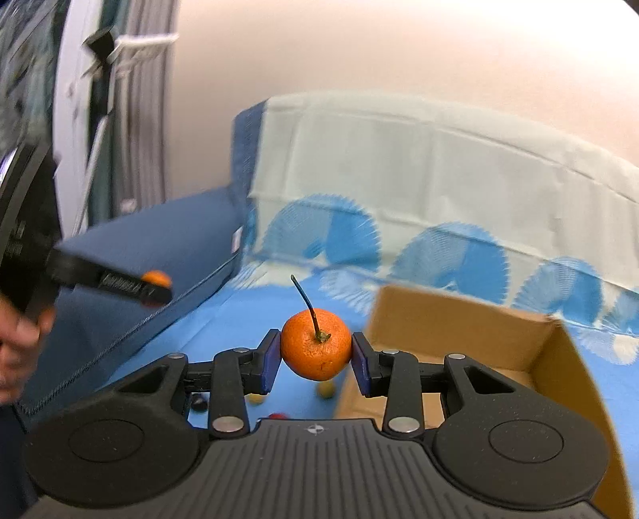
Query: Say how far the spot at pixel column 225, row 282 is from the spot at pixel column 492, row 336. Give it in meters. No need to be exact. Just the number.
Result: 0.54
Query: Measure how far the spot at pixel column 121, row 129 and the spot at pixel column 199, row 382 are from each other. Give it in meters. No need to be exact. Just the number.
Result: 0.87
Query: How far is the spot at pixel column 238, row 457 from where the picture was taken? Give it in meters. No need to be exact. Just the number.
Result: 0.04
